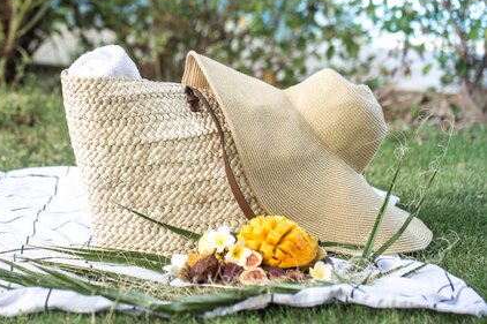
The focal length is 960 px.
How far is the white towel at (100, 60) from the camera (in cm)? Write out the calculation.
Opposite edges: (67, 70), (139, 72)
True span ≈ 20.2 cm
Span in the image = √((139 - 67)² + (72 - 70)²) = 72 px
Depth = focal length · true span / span in the image = 960 · 20.2 / 72 = 269.3 cm
